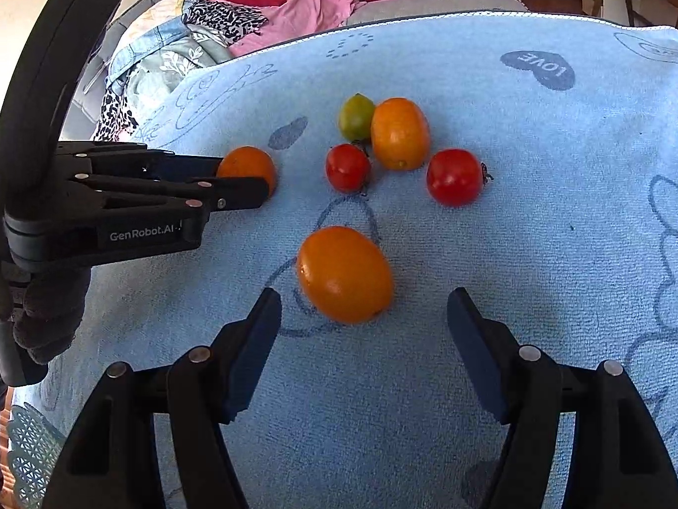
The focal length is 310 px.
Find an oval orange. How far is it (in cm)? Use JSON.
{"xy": [344, 275], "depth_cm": 11.2}
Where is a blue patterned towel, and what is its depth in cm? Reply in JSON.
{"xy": [615, 236], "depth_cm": 11.0}
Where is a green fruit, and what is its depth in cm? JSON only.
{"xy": [355, 115], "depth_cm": 17.9}
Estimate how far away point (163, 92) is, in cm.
73.9
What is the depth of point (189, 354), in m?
0.07
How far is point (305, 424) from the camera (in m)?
0.11
